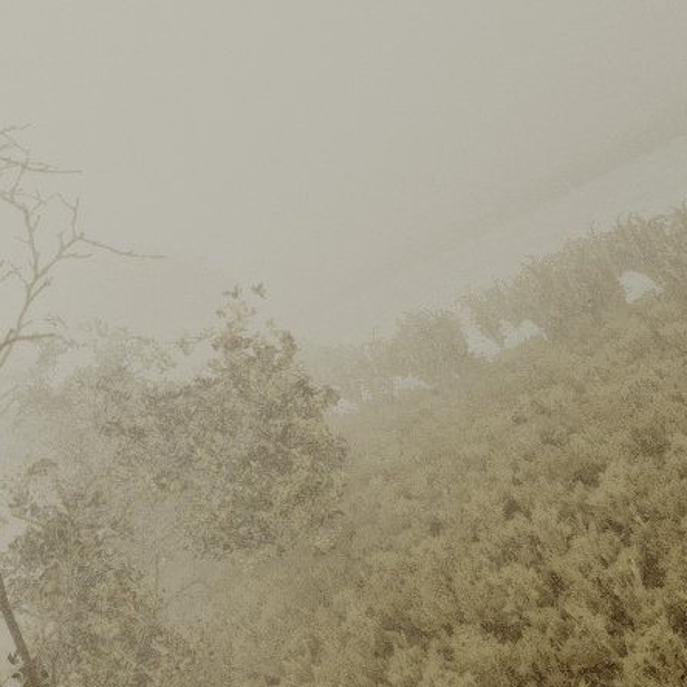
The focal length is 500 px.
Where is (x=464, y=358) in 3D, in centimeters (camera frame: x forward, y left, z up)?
(1419, -323, -34)

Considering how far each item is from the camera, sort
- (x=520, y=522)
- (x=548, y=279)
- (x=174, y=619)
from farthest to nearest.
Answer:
(x=548, y=279), (x=174, y=619), (x=520, y=522)

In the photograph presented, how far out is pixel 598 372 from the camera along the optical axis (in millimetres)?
10491

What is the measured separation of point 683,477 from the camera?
290 inches

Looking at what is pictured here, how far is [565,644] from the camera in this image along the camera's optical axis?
20.3ft

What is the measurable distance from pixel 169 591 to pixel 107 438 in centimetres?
410

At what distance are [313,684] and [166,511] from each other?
6.43 meters

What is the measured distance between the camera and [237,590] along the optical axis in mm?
10037

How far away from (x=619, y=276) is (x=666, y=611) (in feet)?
39.9

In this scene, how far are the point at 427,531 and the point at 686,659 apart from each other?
4413mm

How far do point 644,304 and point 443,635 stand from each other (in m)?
8.83

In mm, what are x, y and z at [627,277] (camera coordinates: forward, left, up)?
(16606, -8736, 2148)

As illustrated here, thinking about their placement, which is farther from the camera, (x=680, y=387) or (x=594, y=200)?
(x=594, y=200)

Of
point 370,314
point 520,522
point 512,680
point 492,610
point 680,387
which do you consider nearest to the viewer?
point 512,680

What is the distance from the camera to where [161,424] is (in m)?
8.55

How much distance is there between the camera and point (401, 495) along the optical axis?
985 centimetres

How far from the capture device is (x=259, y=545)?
33.3 ft

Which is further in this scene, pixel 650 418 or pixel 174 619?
pixel 174 619

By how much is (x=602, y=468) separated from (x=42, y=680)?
7835mm

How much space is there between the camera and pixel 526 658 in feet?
18.4

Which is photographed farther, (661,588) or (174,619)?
(174,619)
